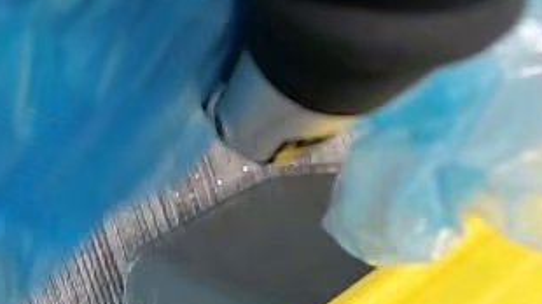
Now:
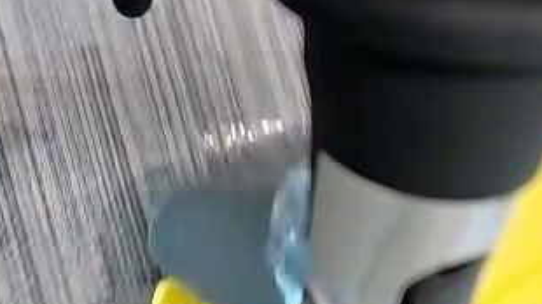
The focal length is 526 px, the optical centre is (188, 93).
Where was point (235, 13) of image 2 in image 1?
hidden
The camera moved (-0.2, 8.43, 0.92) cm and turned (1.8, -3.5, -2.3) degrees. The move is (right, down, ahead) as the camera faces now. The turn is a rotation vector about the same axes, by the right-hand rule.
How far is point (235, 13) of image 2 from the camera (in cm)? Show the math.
Match in image 1: hidden, so can't triangulate
Depth: about 67.5 cm
